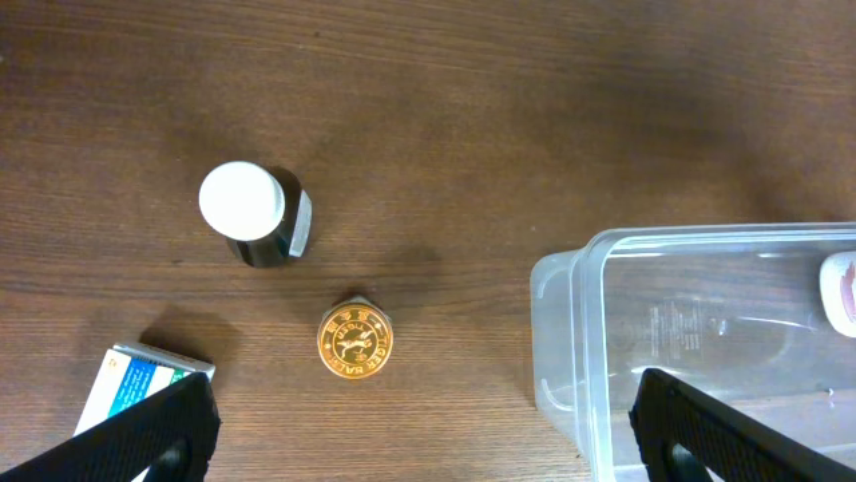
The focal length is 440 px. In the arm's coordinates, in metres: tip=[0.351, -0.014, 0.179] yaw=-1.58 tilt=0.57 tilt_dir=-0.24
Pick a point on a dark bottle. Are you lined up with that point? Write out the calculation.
Dark bottle: pixel (254, 202)
Spot straight below the gripper: (387, 330)
Gap right in the image ≈ -0.057 m
Gap up in the image ≈ 0.055 m
Image right, in the arm's axes = (cos(yaw), sin(yaw)) = (cos(-1.58), sin(-1.58)) = (-0.009, -1.000)
Image up, in the arm's axes = (-sin(yaw), cos(yaw)) = (1.000, -0.009)
Move = gap right · image right + gap up · image up = -0.057 · (-0.009, -1.000) + 0.055 · (1.000, -0.009) = (0.056, 0.057) m
Target = tip + move = (0.351, -0.014) + (0.056, 0.057) = (0.407, 0.043) m
Distance to move = √(0.056² + 0.057²) = 0.080 m
Lined up (within 0.02 m)? 0.080 ≥ 0.02, so no
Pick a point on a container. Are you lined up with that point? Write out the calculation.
Container: pixel (685, 300)
Spot straight below the gripper: (387, 330)
Gap right in the image ≈ 0.223 m
Gap up in the image ≈ 0.015 m
Image right, in the arm's axes = (cos(yaw), sin(yaw)) = (cos(-1.58), sin(-1.58)) = (-0.009, -1.000)
Image up, in the arm's axes = (-sin(yaw), cos(yaw)) = (1.000, -0.009)
Move = gap right · image right + gap up · image up = 0.223 · (-0.009, -1.000) + 0.015 · (1.000, -0.009) = (0.013, -0.223) m
Target = tip + move = (0.351, -0.014) + (0.013, -0.223) = (0.364, -0.237) m
Distance to move = √(0.013² + (-0.223)²) = 0.223 m
Lined up (within 0.02 m)? 0.223 ≥ 0.02, so no
